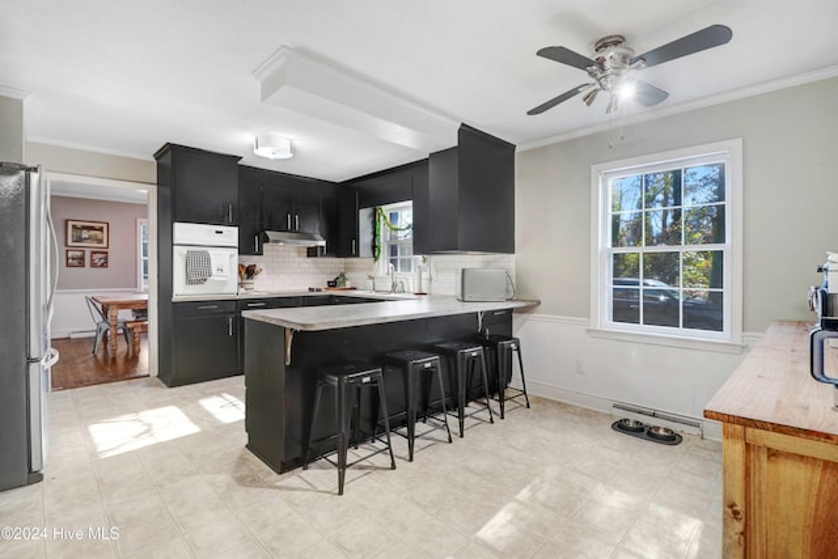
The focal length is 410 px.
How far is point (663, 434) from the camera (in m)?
3.043
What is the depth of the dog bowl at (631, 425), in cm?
321.1
